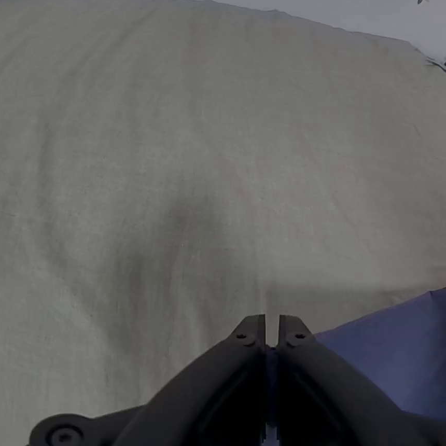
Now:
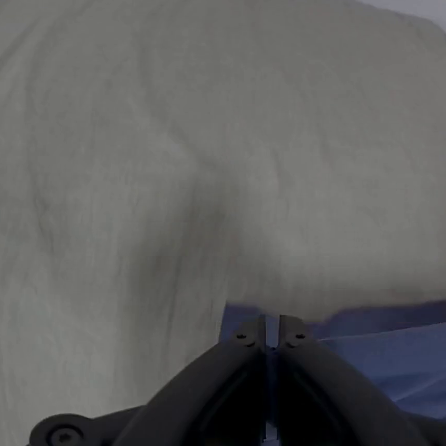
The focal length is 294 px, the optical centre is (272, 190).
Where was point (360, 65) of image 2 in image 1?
[324, 130]
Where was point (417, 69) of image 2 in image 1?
[395, 120]
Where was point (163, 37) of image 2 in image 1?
[73, 116]
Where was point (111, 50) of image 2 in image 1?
[13, 142]
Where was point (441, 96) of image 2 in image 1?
[424, 157]
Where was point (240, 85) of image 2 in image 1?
[160, 196]
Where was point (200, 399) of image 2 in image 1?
on the gripper
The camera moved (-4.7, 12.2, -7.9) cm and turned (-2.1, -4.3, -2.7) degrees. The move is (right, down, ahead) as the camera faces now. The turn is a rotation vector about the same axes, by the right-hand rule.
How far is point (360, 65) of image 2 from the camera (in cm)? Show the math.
Match in image 1: (324, 130)
Lens distortion: too large to triangulate
Depth by eye ≈ 46.2 cm
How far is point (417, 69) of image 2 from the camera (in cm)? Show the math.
Match in image 1: (395, 120)
Lens distortion: too large to triangulate
Depth by eye ≈ 52.7 cm
